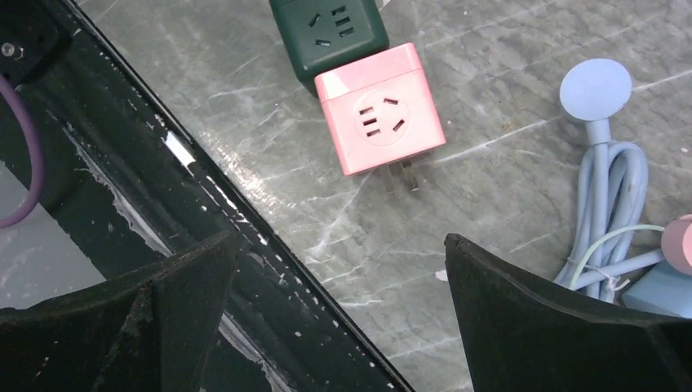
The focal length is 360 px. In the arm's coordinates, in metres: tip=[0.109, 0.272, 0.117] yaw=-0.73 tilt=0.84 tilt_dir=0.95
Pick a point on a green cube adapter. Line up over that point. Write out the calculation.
Green cube adapter: at (332, 32)
Where the gripper would land: (363, 214)
Gap right in the picture ≈ -0.011 m
Gap up in the picture ≈ 0.107 m
Picture right, in the arm's axes = (cos(yaw), sin(yaw)) = (cos(-0.73), sin(-0.73)) = (0.745, -0.667)
Picture up, in the arm's axes = (-sin(yaw), cos(yaw)) = (0.667, 0.745)
Move = gap right × picture right + gap up × picture up = -0.011 × (0.745, -0.667) + 0.107 × (0.667, 0.745) = (0.063, 0.087) m
Target = tip + move = (0.109, 0.272) + (0.063, 0.087) = (0.172, 0.359) m
Length of the move = √(0.063² + 0.087²) = 0.107 m
Lined up to begin with (within 0.02 m)? 0.107 ≥ 0.02, so no
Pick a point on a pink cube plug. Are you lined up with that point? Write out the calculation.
Pink cube plug: at (375, 98)
Where the gripper would land: (363, 214)
Gap right in the picture ≈ 0.012 m
Gap up in the picture ≈ 0.070 m
Picture right, in the arm's axes = (cos(yaw), sin(yaw)) = (cos(-0.73), sin(-0.73)) = (0.745, -0.667)
Picture up, in the arm's axes = (-sin(yaw), cos(yaw)) = (0.667, 0.745)
Move = gap right × picture right + gap up × picture up = 0.012 × (0.745, -0.667) + 0.070 × (0.667, 0.745) = (0.056, 0.044) m
Target = tip + move = (0.109, 0.272) + (0.056, 0.044) = (0.165, 0.316) m
Length of the move = √(0.056² + 0.044²) = 0.071 m
Lined up (within 0.02 m)? 0.071 ≥ 0.02, so no
